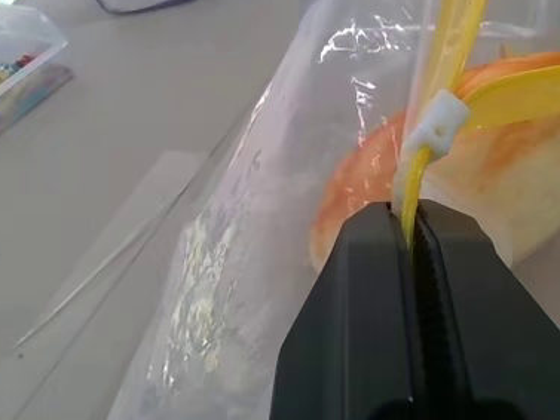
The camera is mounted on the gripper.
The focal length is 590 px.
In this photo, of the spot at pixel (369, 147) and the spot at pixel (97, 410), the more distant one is the spot at pixel (97, 410).
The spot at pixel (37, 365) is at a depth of 23 cm.
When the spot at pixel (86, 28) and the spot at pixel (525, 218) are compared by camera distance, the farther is the spot at pixel (86, 28).
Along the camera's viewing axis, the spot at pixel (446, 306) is 7 cm out.
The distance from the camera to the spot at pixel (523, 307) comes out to 7 cm.
